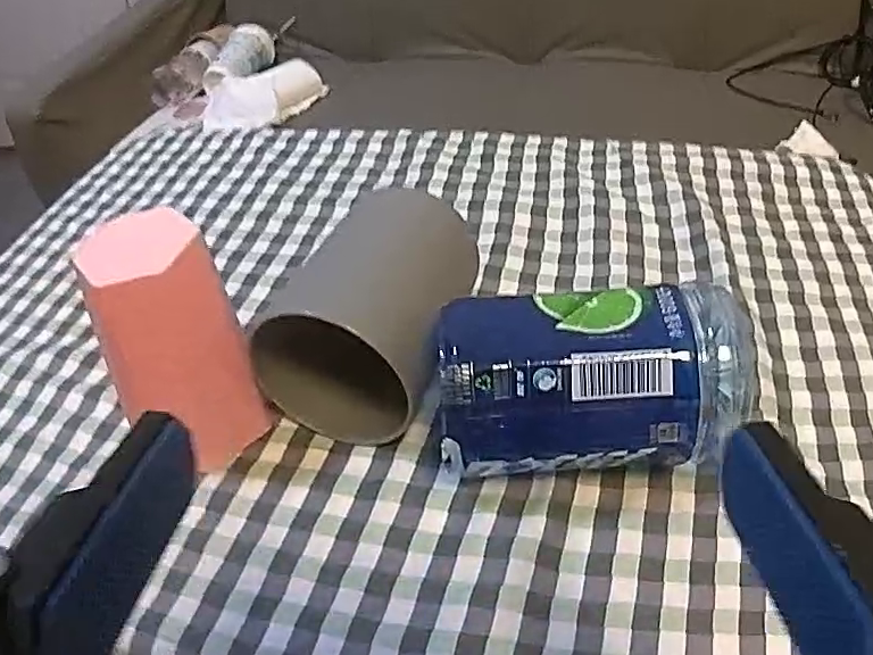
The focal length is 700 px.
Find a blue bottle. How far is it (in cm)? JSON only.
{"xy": [583, 379], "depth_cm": 23.0}
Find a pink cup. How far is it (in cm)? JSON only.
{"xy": [166, 328], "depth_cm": 23.9}
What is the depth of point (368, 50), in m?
1.233
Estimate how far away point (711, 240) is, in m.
0.372
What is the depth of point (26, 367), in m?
0.320
